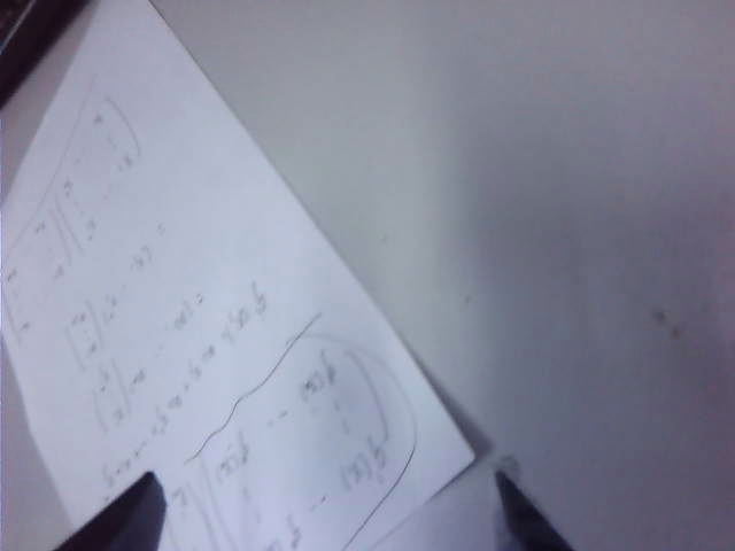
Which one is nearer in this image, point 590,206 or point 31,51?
point 590,206

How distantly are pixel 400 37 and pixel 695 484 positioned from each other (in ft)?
0.497

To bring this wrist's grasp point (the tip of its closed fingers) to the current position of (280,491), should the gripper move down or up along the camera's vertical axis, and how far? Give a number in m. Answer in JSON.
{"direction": "down", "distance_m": 0.042}

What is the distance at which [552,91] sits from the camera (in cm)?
14.3

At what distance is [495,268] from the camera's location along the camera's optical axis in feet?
0.490

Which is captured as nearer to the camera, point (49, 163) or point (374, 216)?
point (374, 216)

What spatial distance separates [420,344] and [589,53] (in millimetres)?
94

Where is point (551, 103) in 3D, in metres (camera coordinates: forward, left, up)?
(0.143, -0.049, 0.046)

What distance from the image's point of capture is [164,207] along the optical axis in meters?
0.241

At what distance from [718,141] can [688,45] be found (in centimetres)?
2.5

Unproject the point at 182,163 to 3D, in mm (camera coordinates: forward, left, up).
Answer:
(236, 86, 50)

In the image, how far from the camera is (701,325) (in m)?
0.121

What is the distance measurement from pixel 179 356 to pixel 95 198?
0.356ft

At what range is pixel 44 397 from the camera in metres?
0.294

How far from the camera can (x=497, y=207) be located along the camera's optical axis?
15.0 cm

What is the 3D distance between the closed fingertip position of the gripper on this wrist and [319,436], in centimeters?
8.9

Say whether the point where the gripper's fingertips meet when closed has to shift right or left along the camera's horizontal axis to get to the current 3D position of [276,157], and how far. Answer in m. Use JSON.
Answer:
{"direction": "left", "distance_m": 0.029}

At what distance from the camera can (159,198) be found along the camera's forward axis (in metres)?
0.245

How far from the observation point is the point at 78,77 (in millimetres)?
293

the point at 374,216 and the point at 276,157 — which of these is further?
the point at 276,157

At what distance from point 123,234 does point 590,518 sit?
23.4 centimetres

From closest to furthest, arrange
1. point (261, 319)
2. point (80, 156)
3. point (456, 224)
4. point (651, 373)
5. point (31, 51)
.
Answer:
point (651, 373)
point (456, 224)
point (261, 319)
point (80, 156)
point (31, 51)

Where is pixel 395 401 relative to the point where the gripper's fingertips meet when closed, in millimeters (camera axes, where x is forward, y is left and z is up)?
(70, -16, -3)

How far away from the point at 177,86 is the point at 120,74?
0.051 m

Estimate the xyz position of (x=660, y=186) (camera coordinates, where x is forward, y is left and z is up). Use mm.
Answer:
(127, -69, 21)

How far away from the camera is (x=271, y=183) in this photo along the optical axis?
0.667 ft

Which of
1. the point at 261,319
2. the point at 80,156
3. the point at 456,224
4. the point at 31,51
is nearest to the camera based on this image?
the point at 456,224
